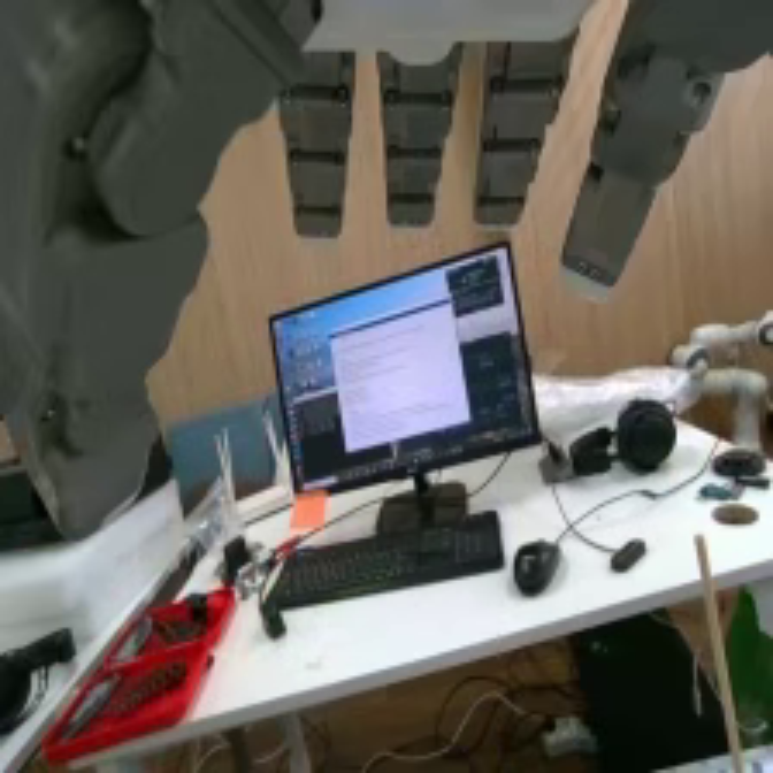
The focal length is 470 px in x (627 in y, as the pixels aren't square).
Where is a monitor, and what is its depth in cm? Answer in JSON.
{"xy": [422, 370], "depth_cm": 99.9}
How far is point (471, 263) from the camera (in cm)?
98.0
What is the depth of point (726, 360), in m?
2.473
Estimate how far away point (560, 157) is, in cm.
237.5
